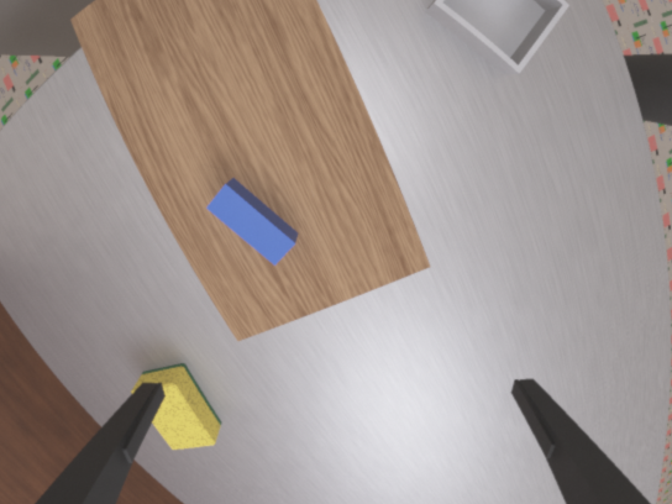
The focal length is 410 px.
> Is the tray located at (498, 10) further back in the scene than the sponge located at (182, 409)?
no
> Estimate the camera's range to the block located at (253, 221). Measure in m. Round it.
around 0.35 meters
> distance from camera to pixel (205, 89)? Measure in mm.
around 335 millimeters
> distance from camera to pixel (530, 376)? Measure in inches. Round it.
around 18 inches
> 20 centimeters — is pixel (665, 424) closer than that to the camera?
no
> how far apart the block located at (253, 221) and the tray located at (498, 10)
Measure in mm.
around 290 millimeters
